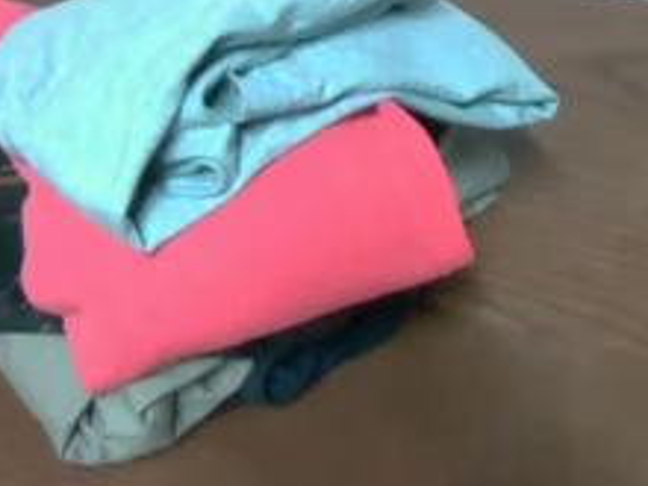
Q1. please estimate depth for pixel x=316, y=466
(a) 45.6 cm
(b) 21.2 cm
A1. (a)

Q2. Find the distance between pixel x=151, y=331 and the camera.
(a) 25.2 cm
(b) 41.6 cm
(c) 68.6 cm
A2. (b)

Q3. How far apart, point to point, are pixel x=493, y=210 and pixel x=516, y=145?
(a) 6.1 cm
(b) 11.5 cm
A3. (a)

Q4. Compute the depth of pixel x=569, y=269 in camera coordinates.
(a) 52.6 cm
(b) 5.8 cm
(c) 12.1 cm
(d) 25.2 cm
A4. (a)

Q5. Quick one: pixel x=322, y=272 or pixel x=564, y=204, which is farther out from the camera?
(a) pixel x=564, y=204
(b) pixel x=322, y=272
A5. (a)

